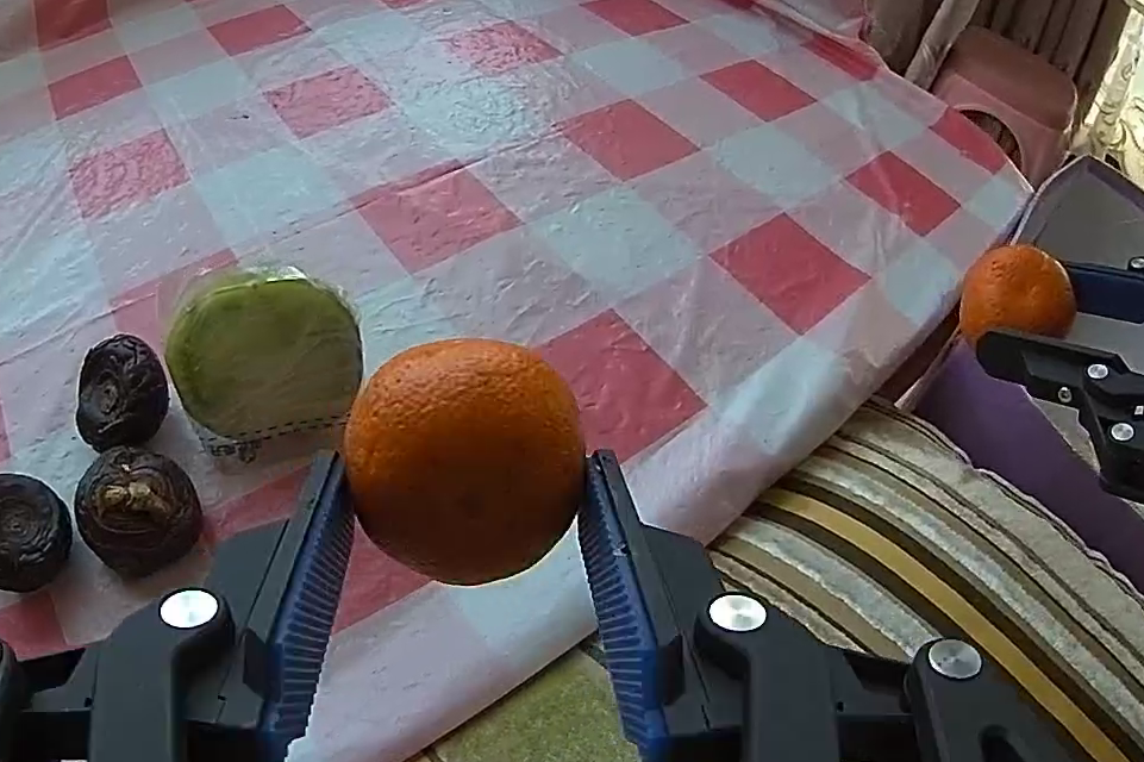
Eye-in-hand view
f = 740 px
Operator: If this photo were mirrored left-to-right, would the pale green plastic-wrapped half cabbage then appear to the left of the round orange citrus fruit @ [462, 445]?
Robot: No.
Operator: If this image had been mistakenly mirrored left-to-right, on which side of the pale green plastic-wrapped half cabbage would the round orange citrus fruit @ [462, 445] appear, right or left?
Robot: Left.
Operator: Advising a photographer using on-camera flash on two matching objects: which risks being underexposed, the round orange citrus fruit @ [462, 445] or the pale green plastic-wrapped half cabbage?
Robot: The pale green plastic-wrapped half cabbage.
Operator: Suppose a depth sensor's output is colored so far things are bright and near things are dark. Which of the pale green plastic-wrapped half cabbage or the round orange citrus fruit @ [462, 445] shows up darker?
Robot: The round orange citrus fruit.
